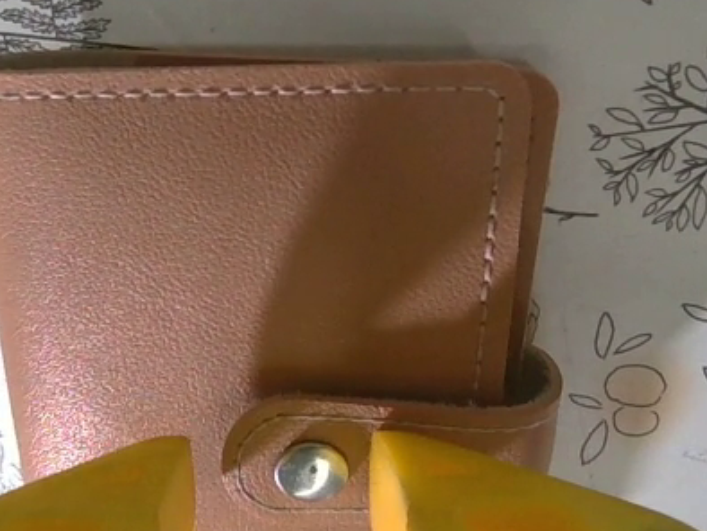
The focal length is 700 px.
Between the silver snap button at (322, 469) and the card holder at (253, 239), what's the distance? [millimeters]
~32 mm
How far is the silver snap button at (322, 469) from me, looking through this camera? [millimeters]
~94 mm
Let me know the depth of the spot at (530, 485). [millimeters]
~79 mm
